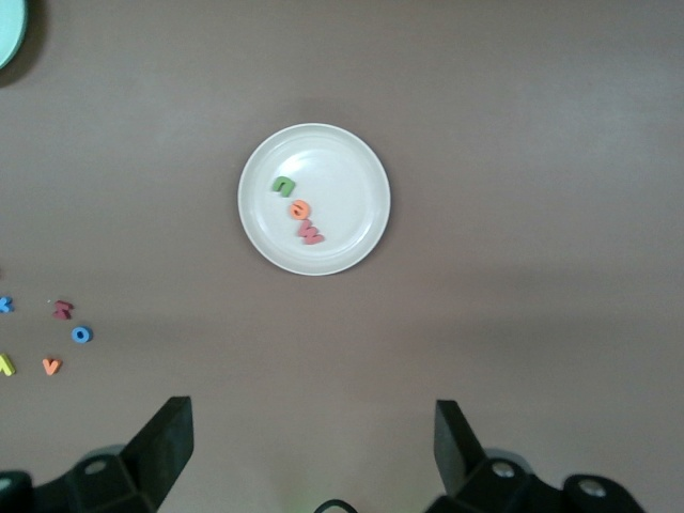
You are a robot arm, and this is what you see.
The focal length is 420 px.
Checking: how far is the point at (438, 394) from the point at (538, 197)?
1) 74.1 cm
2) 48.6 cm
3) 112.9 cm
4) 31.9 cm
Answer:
4)
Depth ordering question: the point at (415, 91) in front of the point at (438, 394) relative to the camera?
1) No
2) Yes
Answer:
2)
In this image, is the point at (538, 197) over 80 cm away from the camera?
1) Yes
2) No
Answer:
2)
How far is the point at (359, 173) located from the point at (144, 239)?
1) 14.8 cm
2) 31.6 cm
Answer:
2)
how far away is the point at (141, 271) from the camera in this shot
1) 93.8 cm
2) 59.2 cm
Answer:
2)
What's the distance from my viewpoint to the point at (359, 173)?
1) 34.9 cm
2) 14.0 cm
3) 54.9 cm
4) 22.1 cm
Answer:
3)
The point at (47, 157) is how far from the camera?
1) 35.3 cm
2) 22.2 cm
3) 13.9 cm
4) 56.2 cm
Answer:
4)
